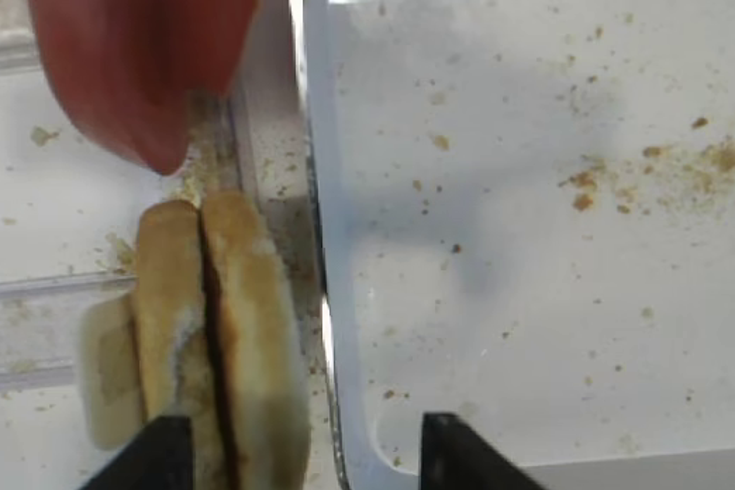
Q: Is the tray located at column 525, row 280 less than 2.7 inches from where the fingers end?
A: No
